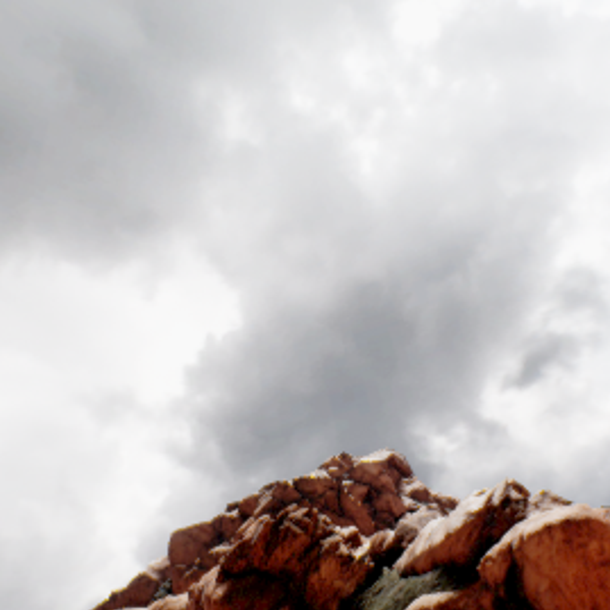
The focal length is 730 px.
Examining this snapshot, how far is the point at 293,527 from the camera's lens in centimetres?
4848

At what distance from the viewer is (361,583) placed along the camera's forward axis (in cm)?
4356

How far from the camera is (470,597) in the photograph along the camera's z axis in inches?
1273

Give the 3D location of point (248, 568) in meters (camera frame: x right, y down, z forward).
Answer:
(-3.81, 17.91, 48.85)

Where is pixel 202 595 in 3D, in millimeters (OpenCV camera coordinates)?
(-7447, 21402, 52951)

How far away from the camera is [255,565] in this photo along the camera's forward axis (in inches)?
1906

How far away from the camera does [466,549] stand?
35.1m

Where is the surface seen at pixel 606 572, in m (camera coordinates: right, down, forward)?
(11.80, 10.54, 28.11)

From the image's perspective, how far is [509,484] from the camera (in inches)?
1478

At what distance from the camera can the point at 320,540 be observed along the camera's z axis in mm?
47044

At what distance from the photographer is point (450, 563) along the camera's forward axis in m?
35.8

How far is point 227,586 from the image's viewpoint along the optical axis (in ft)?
159
